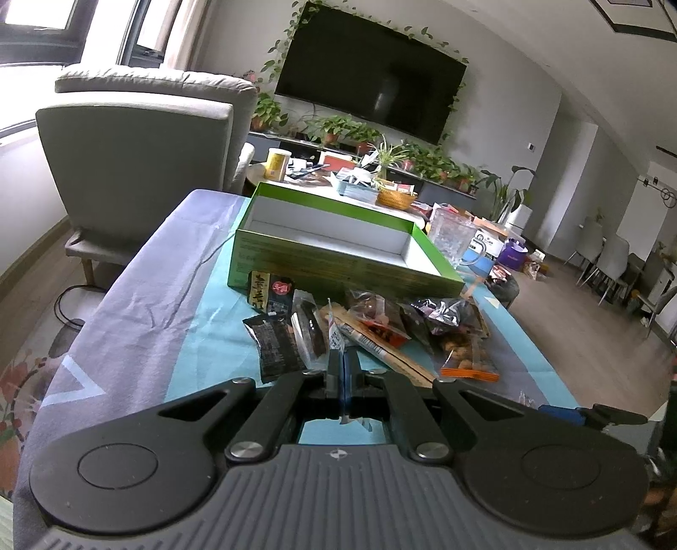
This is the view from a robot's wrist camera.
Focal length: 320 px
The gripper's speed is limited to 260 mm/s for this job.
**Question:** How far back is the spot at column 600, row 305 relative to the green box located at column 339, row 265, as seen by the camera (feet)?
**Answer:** 9.0ft.

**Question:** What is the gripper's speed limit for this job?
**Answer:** The gripper's speed limit is 260 mm/s.

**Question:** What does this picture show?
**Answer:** It shows a living room seen from behind a black gripper, with an open box and several small packages on a table.

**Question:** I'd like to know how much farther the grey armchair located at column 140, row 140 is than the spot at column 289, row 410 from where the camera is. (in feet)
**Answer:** 1.7ft.

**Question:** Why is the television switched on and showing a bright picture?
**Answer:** It isn't; the screen is dark.

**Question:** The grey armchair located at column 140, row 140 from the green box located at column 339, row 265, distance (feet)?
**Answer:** 2.0ft.

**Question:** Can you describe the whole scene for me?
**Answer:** A gripper reaches over a cloth-covered table that holds an open green box with a white inside and a pile of packaged items in front of it. Behind the table are an armchair, a wall-mounted television and many potted plants. More chairs stand on the right side of the room.

